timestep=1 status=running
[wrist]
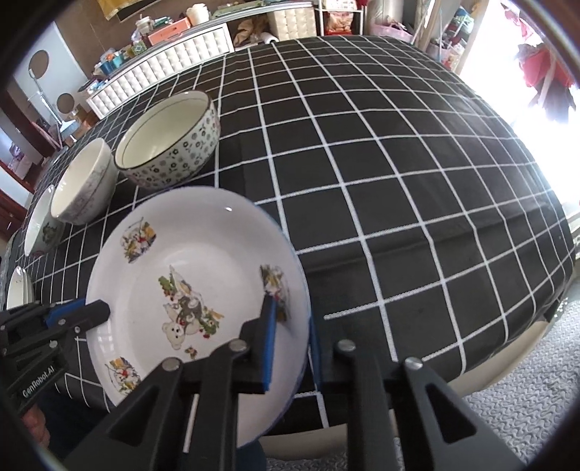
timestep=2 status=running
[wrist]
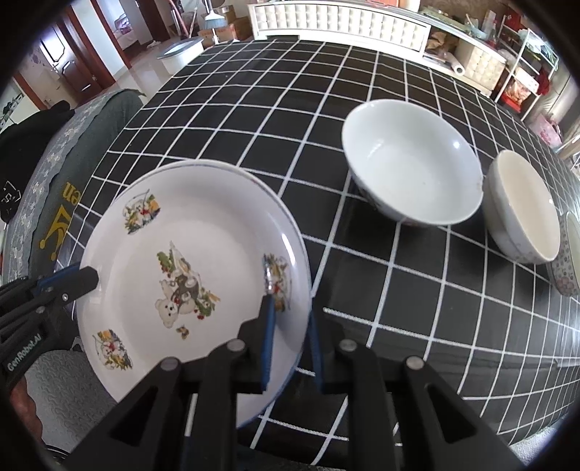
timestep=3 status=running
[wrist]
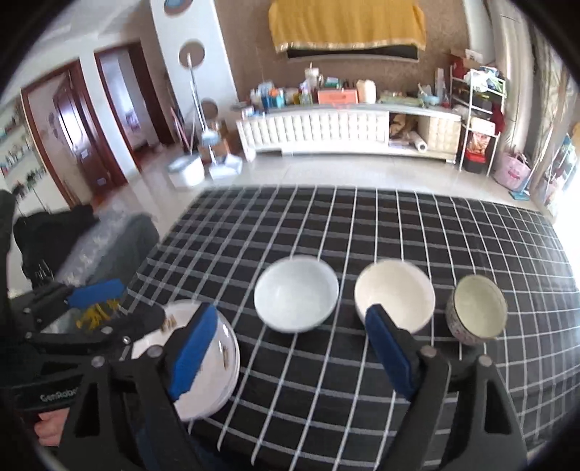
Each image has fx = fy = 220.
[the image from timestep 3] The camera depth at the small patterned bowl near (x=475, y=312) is 21.6 cm.
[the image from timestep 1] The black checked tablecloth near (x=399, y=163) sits 17.2 cm from the camera.
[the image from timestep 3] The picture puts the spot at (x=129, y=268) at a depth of 62.1 cm.
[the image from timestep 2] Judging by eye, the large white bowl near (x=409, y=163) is 16.4 cm from the camera.
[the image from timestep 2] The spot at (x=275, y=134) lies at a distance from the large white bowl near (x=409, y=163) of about 13.3 cm.
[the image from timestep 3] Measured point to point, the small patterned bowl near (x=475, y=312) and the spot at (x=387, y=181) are 124.4 cm apart.
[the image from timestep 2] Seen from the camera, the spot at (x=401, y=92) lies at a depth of 22.5 cm.
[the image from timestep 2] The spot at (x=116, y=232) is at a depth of 14.0 cm.
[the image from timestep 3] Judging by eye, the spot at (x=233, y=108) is 146.1 cm from the camera.
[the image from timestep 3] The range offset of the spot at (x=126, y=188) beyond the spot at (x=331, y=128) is 69.8 cm.
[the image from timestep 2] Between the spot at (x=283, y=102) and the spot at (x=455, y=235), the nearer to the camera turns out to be the spot at (x=455, y=235).
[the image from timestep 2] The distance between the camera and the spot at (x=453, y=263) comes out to 15.3 cm.
